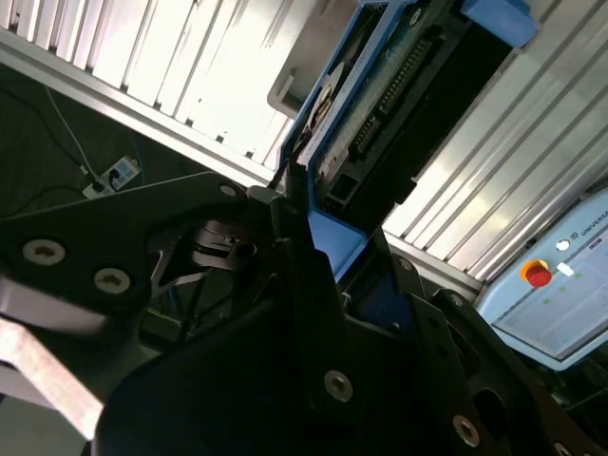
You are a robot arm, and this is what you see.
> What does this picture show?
A black robot gripper is close to a blue holder with electronic parts in it, over a ridged metal surface, with a light blue control panel with a red button off to the right.
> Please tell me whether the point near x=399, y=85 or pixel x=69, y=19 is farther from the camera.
pixel x=69, y=19
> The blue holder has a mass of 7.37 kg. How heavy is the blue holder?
7.37 kg
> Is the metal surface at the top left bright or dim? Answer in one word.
Bright
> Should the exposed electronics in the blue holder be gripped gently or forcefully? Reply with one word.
Gently
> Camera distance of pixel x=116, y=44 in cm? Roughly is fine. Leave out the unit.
40
